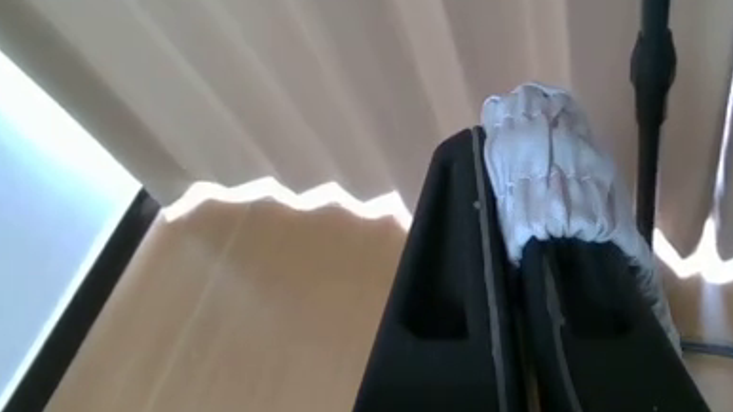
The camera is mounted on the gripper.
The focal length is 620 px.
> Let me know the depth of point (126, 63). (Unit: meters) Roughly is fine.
1.21 meters
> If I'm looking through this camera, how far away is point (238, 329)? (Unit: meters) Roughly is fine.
1.45 meters
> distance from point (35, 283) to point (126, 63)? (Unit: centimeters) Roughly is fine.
60 centimeters
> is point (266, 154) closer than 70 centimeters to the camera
No
